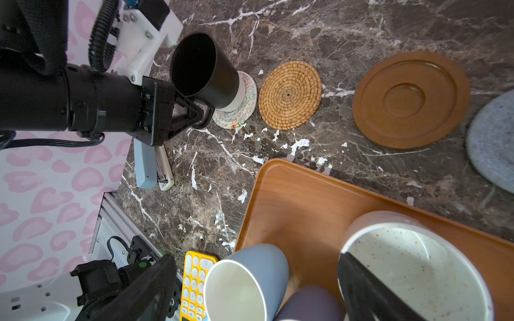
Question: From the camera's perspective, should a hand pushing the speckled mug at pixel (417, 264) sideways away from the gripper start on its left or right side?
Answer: left

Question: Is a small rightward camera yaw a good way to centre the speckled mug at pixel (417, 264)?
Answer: yes

